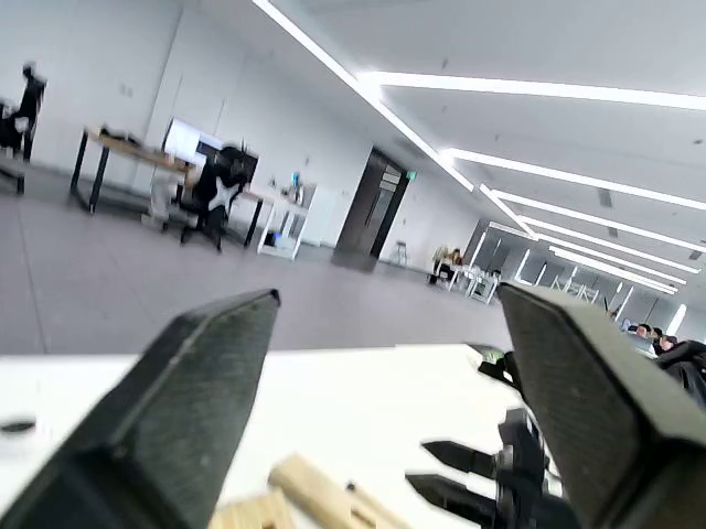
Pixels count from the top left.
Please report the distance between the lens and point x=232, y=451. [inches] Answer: 2.8 inches from the camera.
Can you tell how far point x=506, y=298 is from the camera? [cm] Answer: Roughly 8.8 centimeters from the viewpoint.
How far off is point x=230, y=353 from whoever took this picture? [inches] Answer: It's about 2.7 inches away.
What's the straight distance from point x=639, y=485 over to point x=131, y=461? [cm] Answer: I'd say 7.0 centimeters.
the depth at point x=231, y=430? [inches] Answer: I'd estimate 2.7 inches.
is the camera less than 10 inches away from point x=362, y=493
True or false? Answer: False.
